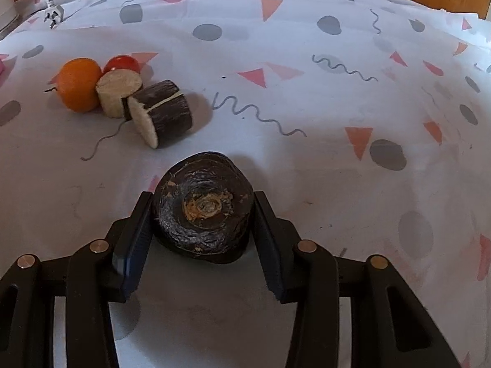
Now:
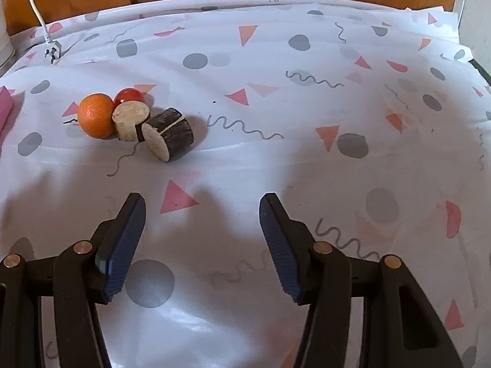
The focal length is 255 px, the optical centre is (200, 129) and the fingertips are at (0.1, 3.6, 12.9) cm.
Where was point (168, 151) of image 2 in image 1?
[156, 135]
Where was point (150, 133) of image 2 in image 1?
[137, 110]
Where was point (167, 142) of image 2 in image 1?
[156, 124]
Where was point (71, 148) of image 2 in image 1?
[47, 122]
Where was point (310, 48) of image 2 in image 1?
[341, 33]
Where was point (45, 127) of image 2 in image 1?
[25, 95]
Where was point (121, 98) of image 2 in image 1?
[113, 66]
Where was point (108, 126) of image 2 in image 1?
[90, 97]
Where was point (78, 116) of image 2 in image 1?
[58, 83]
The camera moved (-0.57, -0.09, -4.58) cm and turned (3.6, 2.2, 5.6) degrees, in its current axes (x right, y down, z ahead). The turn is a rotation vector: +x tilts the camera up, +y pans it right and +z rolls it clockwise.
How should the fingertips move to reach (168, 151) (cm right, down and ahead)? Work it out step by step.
Match in image 1: (156, 135)
Lens distortion: small
With the camera's turn undone = (156, 135) rotated by (-3.6, -2.2, -5.6) degrees = (147, 156)
Shift in x = 147 − 168 = -21 px
Pixels from centre = 147 − 200 = -53 px
Depth = (focal length × move right − pixels from centre × move ahead) ÷ shift = (255 × (-0.57) − (-53) × (-4.58)) ÷ (-21) = (-145.35 − 242.74) ÷ (-21) = -388.09 ÷ (-21) = 18.5 cm
Right of the camera = (x − centre x) × depth ÷ focal length = (168 − 200) × 18.5 ÷ 255 = -2.3 cm
Down from the camera = (y − centre y) × depth ÷ focal length = (151 − 129) × 18.5 ÷ 255 = 1.6 cm
Offset = (right, down, depth) − fingertips = (-2.3, 1.6, 18.5) − (0.1, 3.6, 12.9) = (-2.4, -2.0, 5.6) cm
Between the fingers? no
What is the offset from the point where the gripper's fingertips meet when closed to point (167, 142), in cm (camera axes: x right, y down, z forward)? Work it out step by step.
Match in image 1: (156, 124)
Lens distortion: small
With the camera's turn undone = (156, 124) rotated by (-3.6, -2.2, -5.6) degrees = (146, 145)
Shift in x = 146 − 167 = -21 px
Pixels from centre = 146 − 200 = -54 px
Depth = (focal length × move right − pixels from centre × move ahead) ÷ shift = (255 × (-0.57) − (-54) × (-4.58)) ÷ (-21) = (-145.35 − 247.32) ÷ (-21) = -392.67 ÷ (-21) = 18.7 cm
Right of the camera = (x − centre x) × depth ÷ focal length = (167 − 200) × 18.7 ÷ 255 = -2.4 cm
Down from the camera = (y − centre y) × depth ÷ focal length = (142 − 129) × 18.7 ÷ 255 = 1.0 cm
Offset = (right, down, depth) − fingertips = (-2.4, 1.0, 18.7) − (0.1, 3.6, 12.9) = (-2.5, -2.6, 5.8) cm
Between the fingers? no
